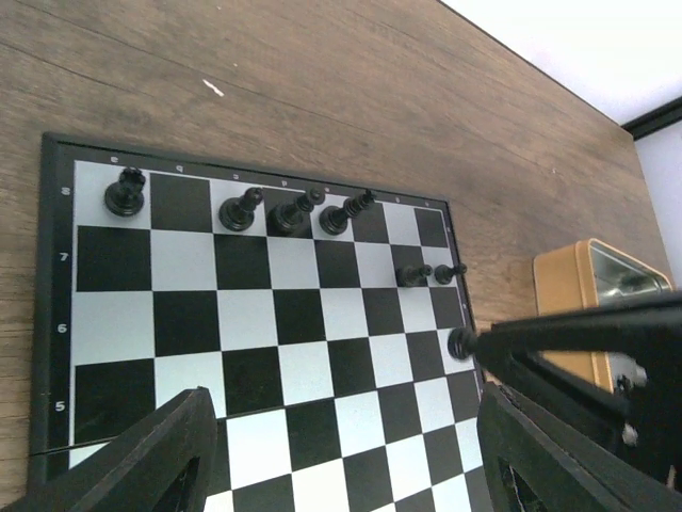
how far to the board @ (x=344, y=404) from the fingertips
Something like 15.5cm.

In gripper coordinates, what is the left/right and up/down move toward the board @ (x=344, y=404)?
Shift 0.1cm to the left and 10.6cm down.

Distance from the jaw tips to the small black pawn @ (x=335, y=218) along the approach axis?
Approximately 17.7cm.

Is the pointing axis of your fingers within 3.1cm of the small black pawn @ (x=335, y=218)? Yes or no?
Yes

